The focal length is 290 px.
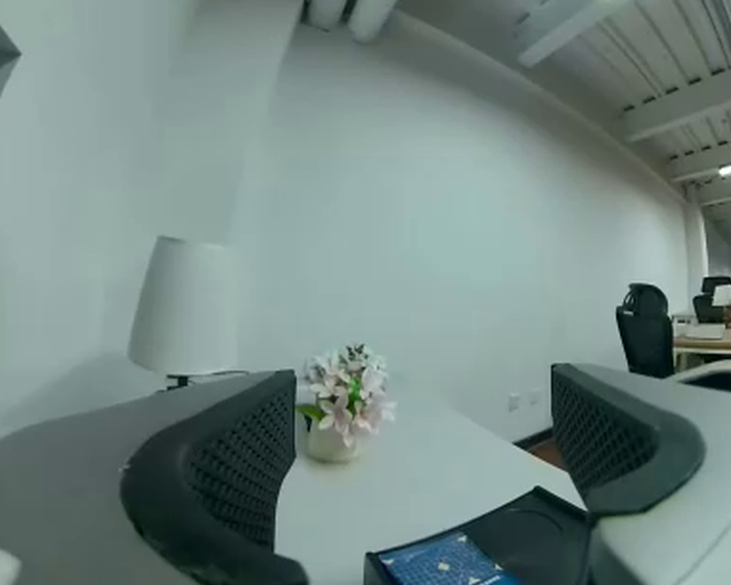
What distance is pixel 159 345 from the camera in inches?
13.39

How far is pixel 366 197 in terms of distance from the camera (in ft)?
3.978

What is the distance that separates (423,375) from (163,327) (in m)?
1.214

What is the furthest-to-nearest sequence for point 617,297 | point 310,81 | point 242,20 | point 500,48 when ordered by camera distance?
point 617,297 > point 500,48 > point 310,81 > point 242,20

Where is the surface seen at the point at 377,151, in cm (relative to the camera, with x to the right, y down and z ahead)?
(4.4, -63.4, 120.3)

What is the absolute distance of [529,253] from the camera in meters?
1.529

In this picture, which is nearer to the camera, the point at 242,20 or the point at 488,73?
the point at 242,20

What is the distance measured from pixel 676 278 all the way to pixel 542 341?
287.3 cm

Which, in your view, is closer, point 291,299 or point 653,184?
point 291,299

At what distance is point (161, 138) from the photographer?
2.557 ft

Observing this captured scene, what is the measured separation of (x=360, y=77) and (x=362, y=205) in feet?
2.128

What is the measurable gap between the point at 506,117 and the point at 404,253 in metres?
1.116

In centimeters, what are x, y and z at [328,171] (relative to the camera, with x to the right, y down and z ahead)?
(-17.0, -50.6, 115.1)

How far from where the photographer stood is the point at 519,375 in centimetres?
158.2

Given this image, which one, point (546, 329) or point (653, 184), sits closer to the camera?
point (546, 329)

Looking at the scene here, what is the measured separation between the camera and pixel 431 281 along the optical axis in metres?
1.348

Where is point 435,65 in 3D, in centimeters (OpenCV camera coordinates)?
(35.7, -124.0, 123.4)

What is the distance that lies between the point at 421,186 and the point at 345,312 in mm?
683

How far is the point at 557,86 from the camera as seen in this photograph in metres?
1.437

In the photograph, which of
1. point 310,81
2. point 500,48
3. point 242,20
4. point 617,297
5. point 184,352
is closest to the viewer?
point 184,352

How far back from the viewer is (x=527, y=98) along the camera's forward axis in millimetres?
1448

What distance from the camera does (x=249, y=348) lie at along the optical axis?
44.84 inches

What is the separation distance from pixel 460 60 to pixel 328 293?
1.527 metres
